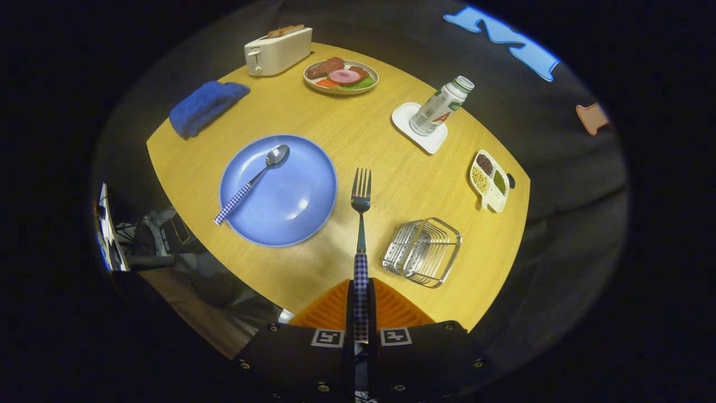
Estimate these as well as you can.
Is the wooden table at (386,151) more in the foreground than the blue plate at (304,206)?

Nope.

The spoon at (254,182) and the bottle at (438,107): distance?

Approximately 37.5 cm.

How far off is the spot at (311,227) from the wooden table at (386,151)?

Just about 22.6 cm.

